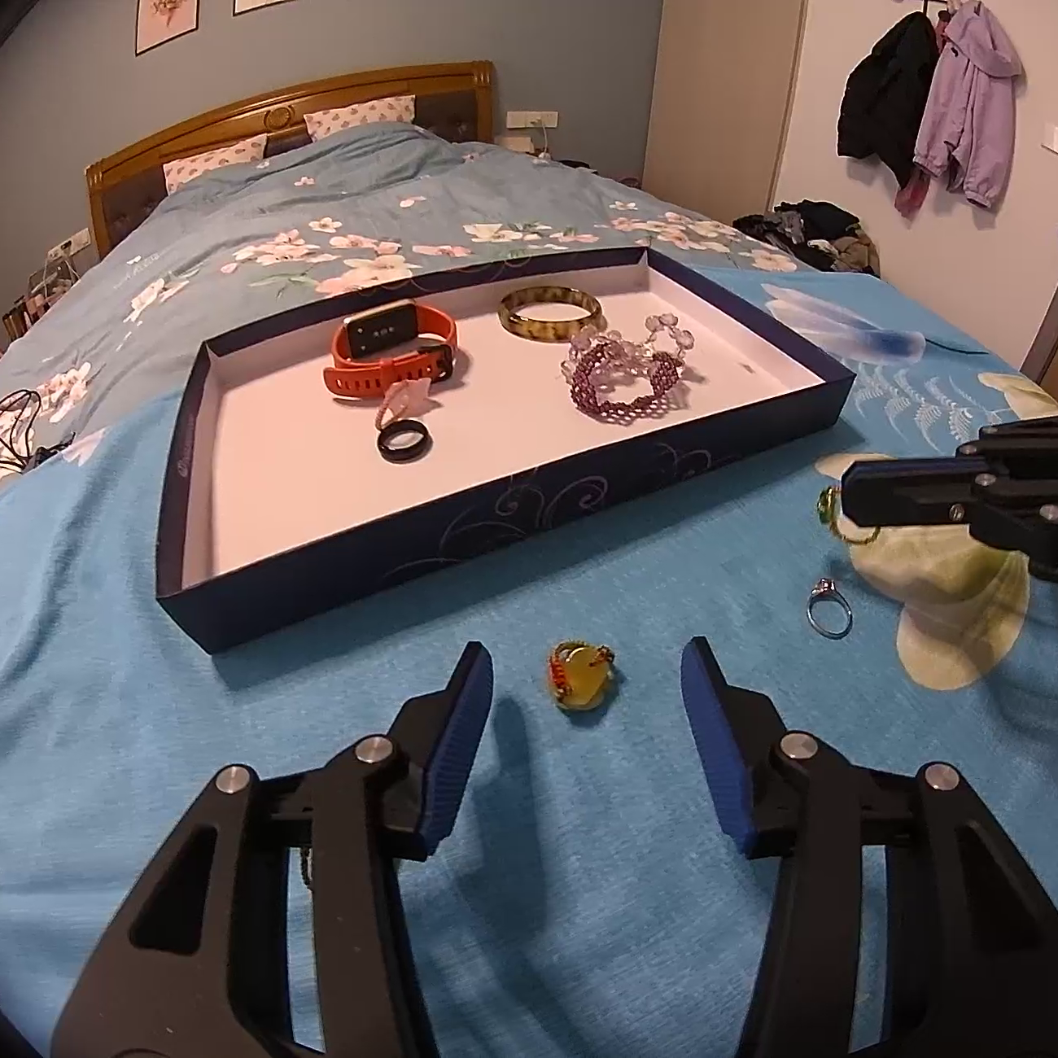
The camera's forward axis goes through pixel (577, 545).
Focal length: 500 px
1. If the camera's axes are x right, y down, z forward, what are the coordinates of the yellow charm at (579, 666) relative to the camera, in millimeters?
(-2, 38, 131)
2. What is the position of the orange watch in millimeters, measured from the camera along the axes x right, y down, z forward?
(-103, -69, 206)
